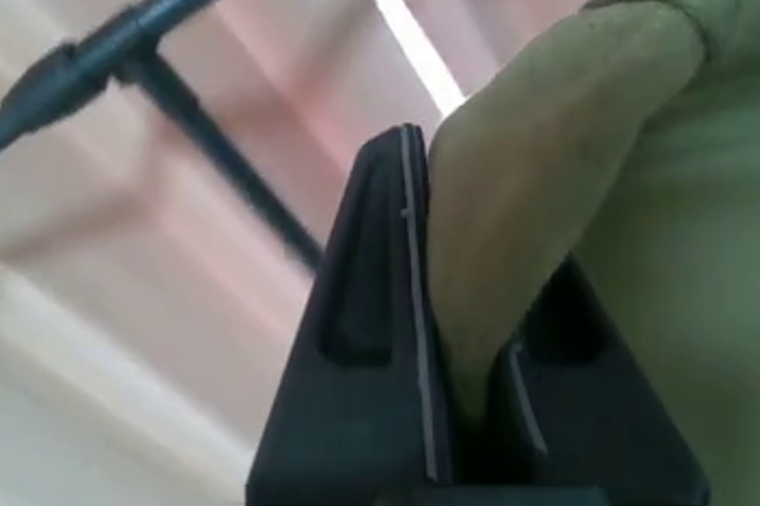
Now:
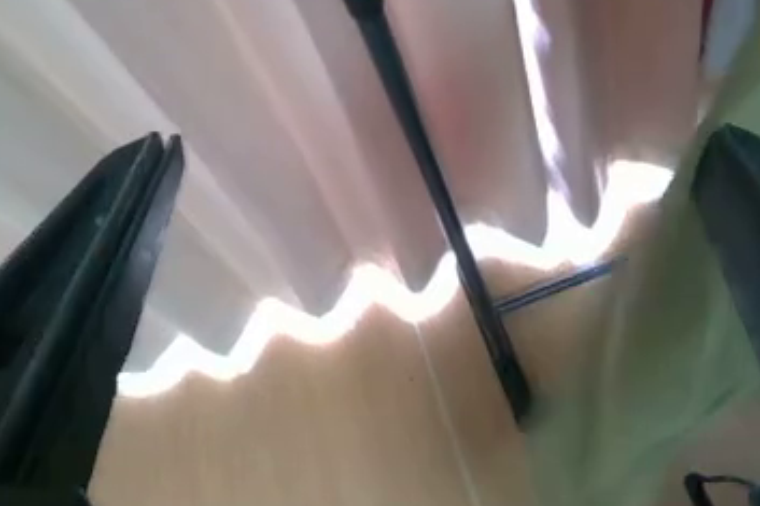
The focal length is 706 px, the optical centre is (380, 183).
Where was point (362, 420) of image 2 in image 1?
out of view
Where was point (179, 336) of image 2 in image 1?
out of view
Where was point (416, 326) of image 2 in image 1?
out of view
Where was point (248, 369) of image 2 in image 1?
out of view
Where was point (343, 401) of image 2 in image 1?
out of view
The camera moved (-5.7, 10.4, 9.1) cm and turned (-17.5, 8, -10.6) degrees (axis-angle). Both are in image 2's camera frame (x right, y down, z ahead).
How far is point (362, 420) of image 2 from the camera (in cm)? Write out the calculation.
Match in image 1: out of view, so can't triangulate
Depth ≈ 114.0 cm
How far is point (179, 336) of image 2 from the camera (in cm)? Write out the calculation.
Match in image 1: out of view, so can't triangulate
Depth ≈ 115.1 cm
